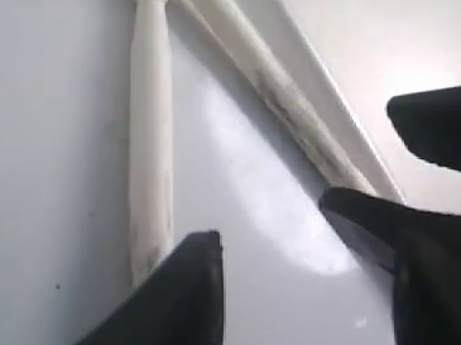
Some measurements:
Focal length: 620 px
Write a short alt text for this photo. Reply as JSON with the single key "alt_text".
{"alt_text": "Long whitish rod-like pieces on a shiny pale surface, with dark gripper fingers in the foreground"}
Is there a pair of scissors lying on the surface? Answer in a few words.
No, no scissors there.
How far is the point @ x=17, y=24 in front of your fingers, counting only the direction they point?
94 millimeters
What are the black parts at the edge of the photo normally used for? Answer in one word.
Gripping
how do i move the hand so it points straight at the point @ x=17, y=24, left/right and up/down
Left 92 millimeters, up 27 millimeters
